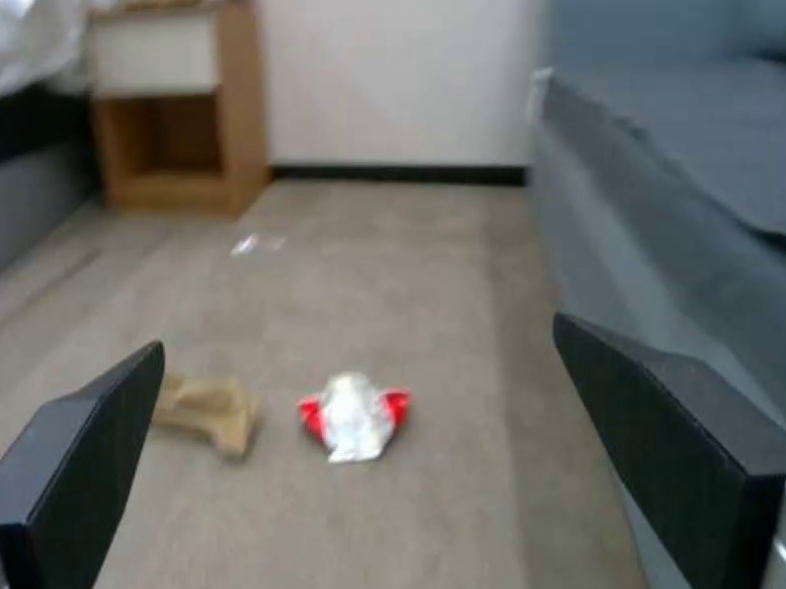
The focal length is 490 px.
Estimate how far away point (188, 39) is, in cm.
124.0
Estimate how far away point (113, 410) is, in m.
0.098
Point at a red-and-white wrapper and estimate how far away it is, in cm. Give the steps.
Position in the image: (353, 417)
Edge pixels: (322, 442), (392, 388)
Span in the image = √((392 − 322)² + (442 − 388)²) = 88 px
True span ≈ 12.6 cm
Distance = focal length × true span / span in the image = 490 × 12.6 / 88 = 70.2 cm
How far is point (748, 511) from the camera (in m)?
0.074
